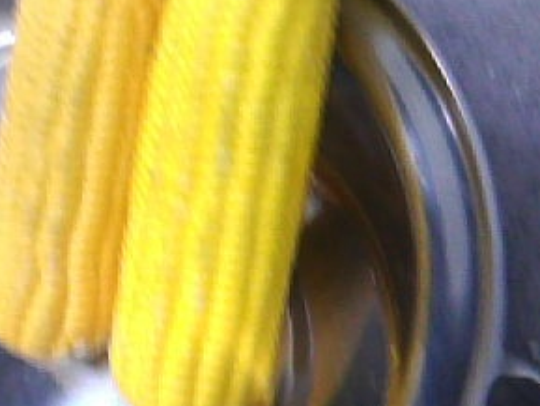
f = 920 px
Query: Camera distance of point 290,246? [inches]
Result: 9.8 inches
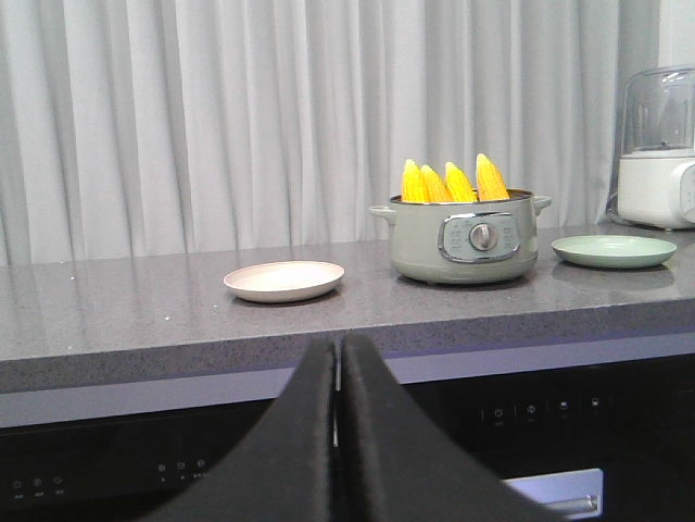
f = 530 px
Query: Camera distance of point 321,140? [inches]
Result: 50.3 inches
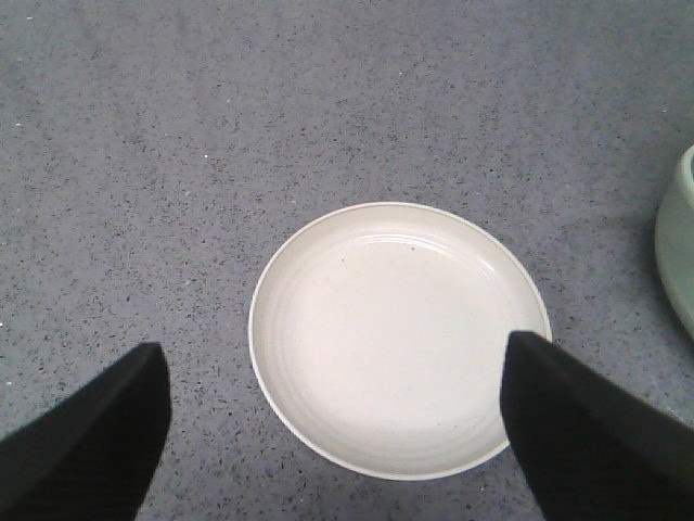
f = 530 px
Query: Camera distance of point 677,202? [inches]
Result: 14.0 inches
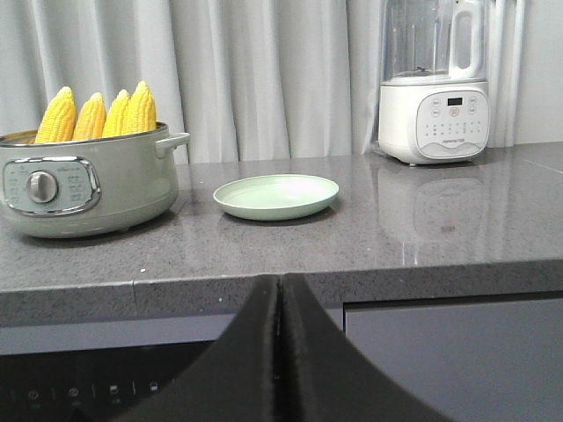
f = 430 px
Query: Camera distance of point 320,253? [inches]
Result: 20.3 inches
